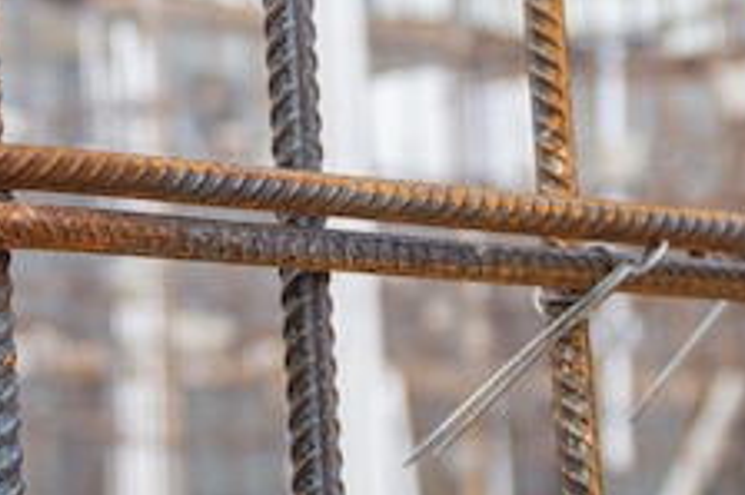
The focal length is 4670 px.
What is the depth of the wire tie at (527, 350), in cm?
104.9
